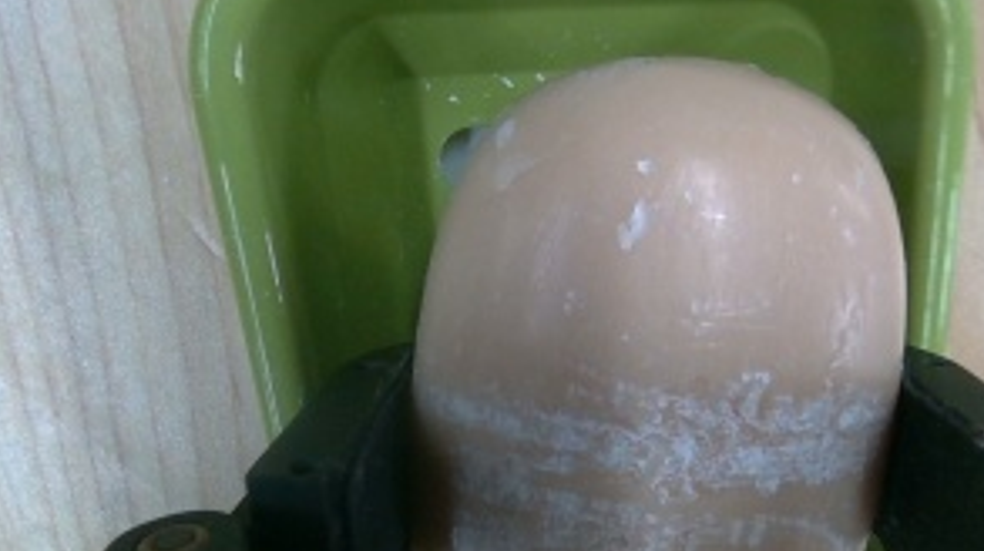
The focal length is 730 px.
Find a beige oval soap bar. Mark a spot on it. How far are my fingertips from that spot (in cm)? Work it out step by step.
Where the fingertips would meet: pixel (657, 414), depth ≈ 11.2 cm
Beige oval soap bar: pixel (663, 327), depth ≈ 6.6 cm
Ahead = object depth - fingertip depth = 6.6 - 11.2 = -4.6 cm
Right of the fingertips ≈ -0.3 cm
Down from the fingertips ≈ -1.1 cm
Distance = sqrt(ahead^2 + right^2 + down^2) = sqrt((-4.6)^2 + (-0.3)^2 + (-1.1)^2) = 4.7 cm
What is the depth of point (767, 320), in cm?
6.7
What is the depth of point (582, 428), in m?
0.068
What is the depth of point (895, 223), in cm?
7.5
